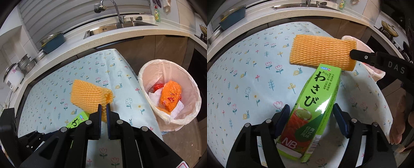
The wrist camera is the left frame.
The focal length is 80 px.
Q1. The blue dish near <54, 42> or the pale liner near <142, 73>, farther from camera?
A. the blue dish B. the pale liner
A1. A. the blue dish

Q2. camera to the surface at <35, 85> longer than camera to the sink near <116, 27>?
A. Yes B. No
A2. B. No

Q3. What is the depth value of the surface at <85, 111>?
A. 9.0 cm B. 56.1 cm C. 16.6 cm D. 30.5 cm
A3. C. 16.6 cm

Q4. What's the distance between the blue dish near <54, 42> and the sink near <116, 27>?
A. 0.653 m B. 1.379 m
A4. A. 0.653 m

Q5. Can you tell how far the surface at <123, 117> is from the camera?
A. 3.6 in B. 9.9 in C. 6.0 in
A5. C. 6.0 in

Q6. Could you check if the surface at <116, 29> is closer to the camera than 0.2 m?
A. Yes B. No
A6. B. No

